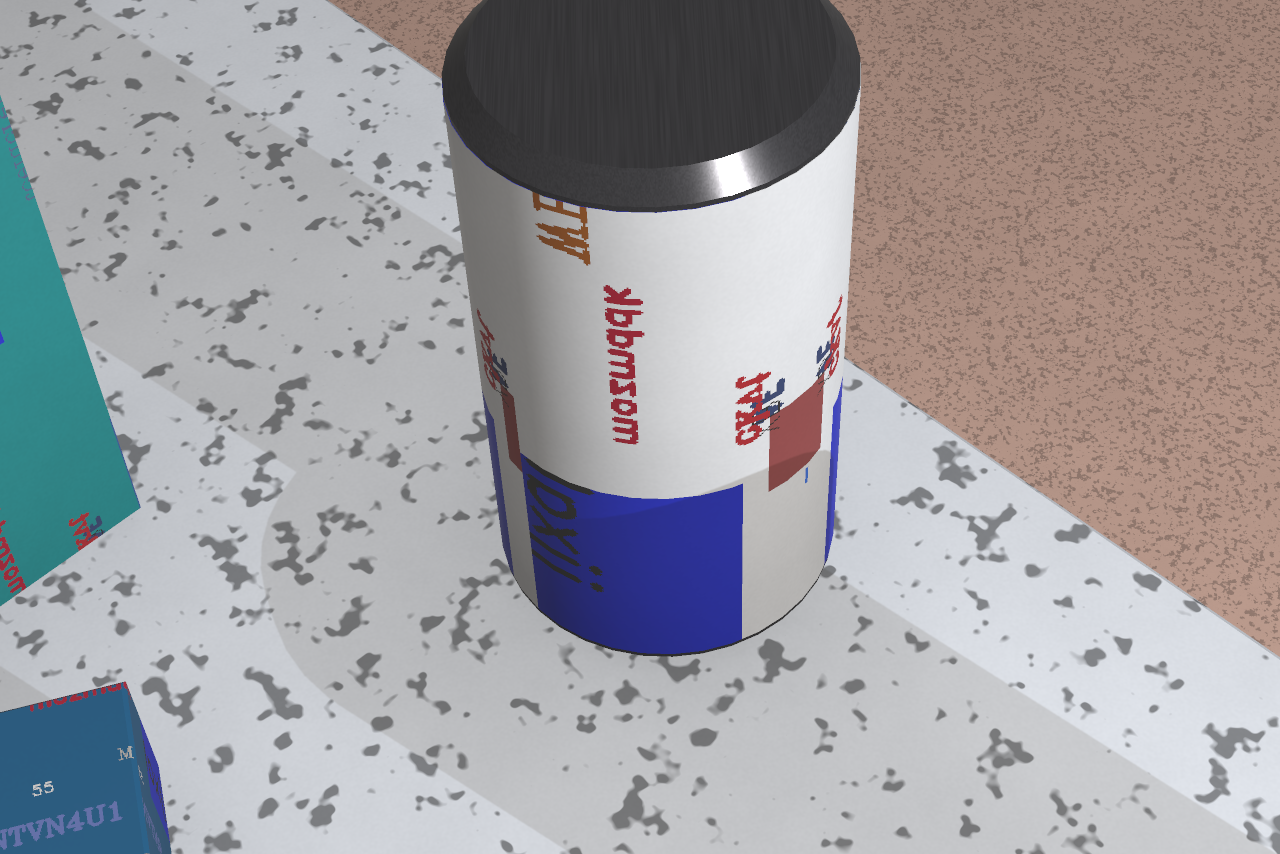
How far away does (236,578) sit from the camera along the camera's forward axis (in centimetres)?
40.5

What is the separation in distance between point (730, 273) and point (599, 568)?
0.077 meters

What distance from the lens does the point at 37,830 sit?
335 mm

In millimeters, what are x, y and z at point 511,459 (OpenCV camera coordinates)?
(-23, 6, 363)

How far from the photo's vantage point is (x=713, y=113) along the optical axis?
30.6 cm

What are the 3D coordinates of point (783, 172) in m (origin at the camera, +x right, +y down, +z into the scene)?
(0.021, -0.038, 0.303)

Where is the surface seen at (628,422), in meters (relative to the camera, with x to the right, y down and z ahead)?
(-0.002, -0.001, 0.335)

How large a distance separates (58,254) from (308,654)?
0.134 metres

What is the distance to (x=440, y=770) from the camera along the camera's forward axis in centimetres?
37.4

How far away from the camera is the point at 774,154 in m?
0.302

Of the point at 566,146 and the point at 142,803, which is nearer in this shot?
the point at 566,146

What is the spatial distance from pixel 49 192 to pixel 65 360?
118 millimetres

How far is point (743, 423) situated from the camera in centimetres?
33.9

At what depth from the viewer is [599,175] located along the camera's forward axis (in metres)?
0.299

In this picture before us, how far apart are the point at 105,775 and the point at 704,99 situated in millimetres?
150

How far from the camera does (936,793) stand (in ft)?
1.204

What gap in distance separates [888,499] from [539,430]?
0.314 ft

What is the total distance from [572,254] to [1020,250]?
1053 mm

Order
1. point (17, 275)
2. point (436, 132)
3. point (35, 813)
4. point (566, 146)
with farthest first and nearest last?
1. point (436, 132)
2. point (17, 275)
3. point (35, 813)
4. point (566, 146)

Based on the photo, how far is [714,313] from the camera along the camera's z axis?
1.040 feet

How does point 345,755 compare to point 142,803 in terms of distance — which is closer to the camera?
point 142,803

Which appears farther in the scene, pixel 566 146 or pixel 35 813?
pixel 35 813

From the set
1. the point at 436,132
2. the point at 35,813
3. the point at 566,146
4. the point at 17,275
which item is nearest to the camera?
the point at 566,146
